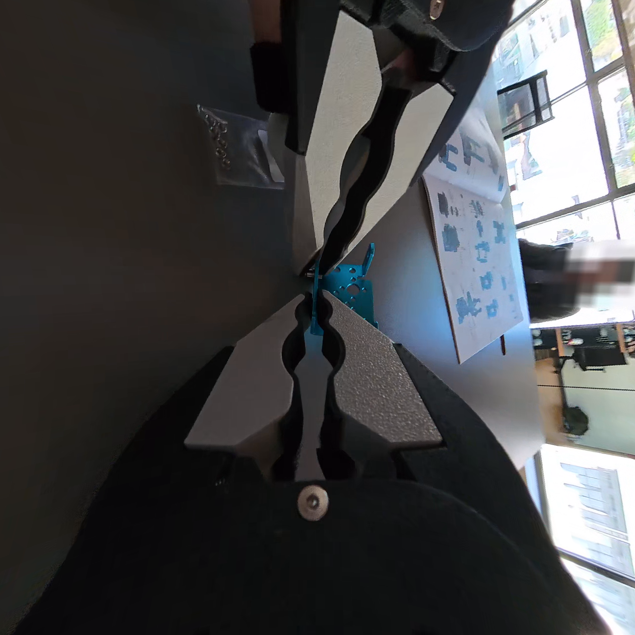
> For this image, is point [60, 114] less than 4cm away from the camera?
no
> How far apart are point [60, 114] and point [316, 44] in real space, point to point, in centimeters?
9.7cm
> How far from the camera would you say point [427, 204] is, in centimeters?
28.4cm
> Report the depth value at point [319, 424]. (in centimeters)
15.6cm
